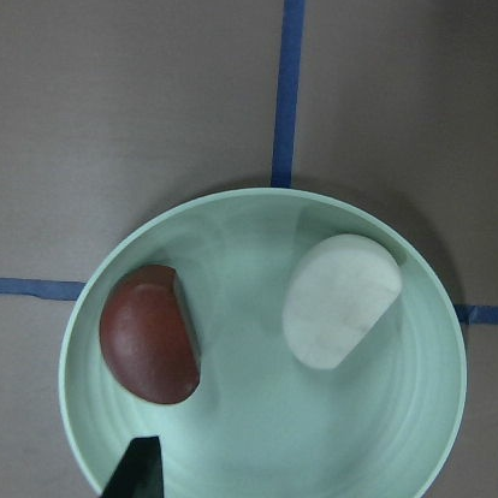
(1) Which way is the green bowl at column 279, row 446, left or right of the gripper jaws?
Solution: left
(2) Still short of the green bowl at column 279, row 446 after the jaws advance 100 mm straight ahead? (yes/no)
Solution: yes
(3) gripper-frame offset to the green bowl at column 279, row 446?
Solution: left: 16 mm, down: 66 mm and forward: 137 mm
